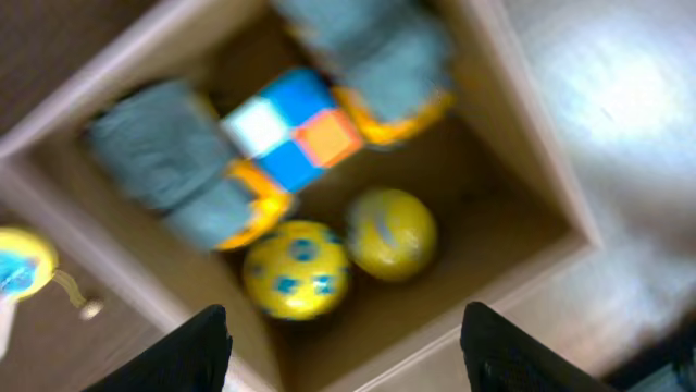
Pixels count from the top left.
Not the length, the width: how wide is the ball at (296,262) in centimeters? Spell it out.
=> six centimetres
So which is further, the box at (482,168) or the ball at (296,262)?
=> the box
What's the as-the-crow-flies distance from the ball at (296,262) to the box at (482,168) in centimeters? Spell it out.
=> fifteen centimetres
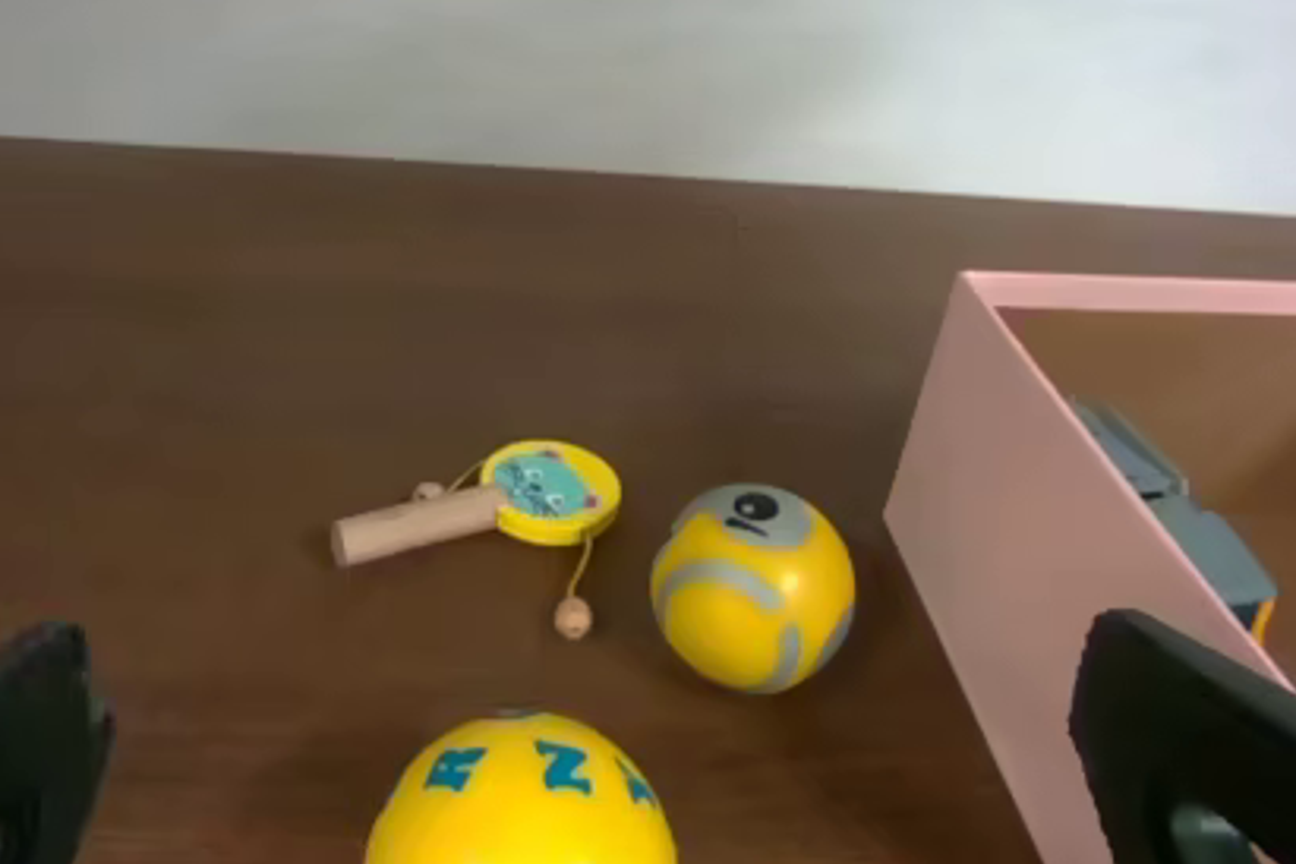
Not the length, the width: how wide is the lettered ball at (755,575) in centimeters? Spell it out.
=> five centimetres
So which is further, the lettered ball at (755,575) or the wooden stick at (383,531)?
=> the wooden stick
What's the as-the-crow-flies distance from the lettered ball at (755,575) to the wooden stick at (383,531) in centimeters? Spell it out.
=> twelve centimetres
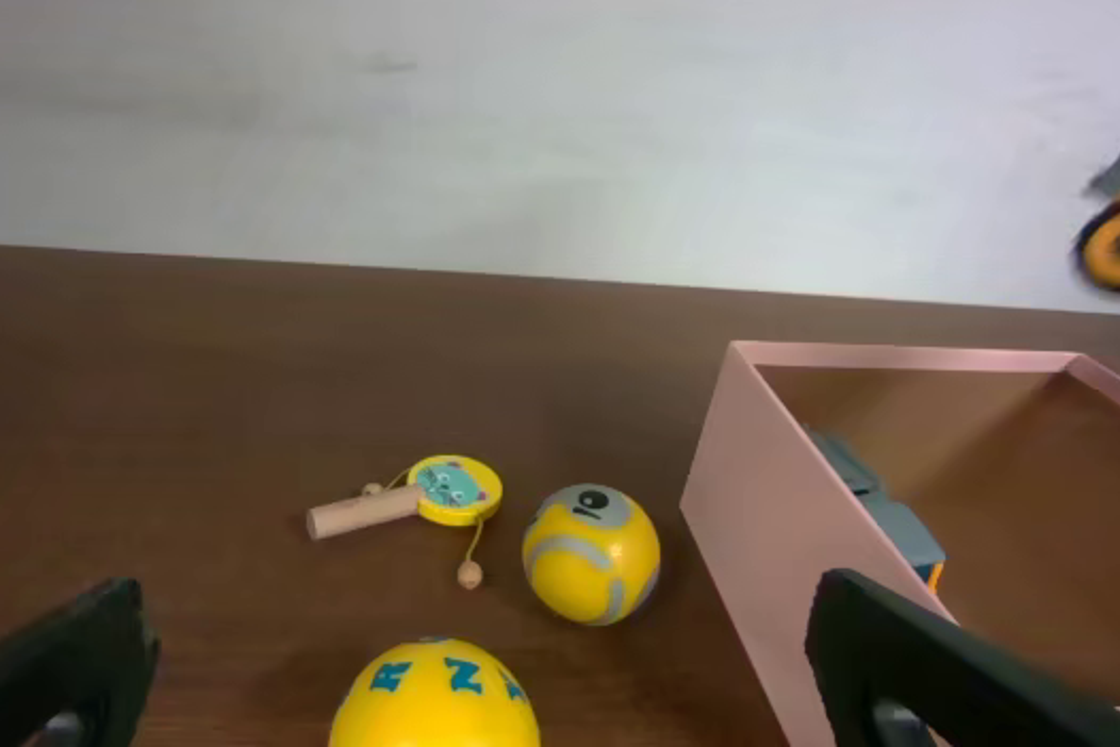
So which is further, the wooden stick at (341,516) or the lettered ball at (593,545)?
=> the wooden stick
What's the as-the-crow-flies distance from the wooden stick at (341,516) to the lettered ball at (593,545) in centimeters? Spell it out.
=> twelve centimetres
